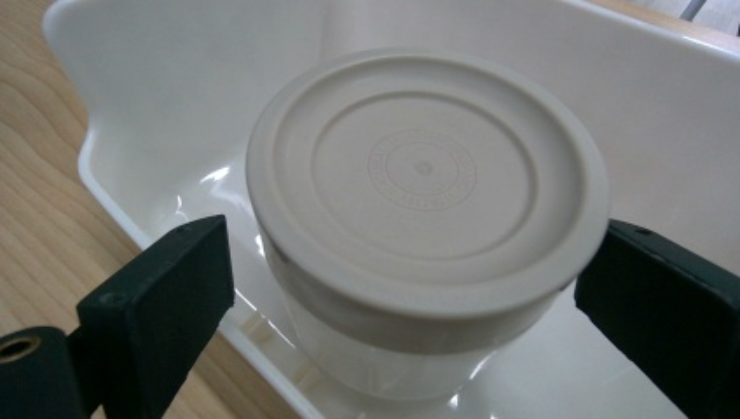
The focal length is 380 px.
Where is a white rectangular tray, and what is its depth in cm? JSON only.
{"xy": [178, 65], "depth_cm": 15.2}
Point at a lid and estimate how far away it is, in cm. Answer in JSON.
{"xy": [428, 177], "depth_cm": 8.4}
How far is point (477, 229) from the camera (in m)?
0.076
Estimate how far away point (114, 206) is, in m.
0.119
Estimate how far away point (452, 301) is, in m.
0.063
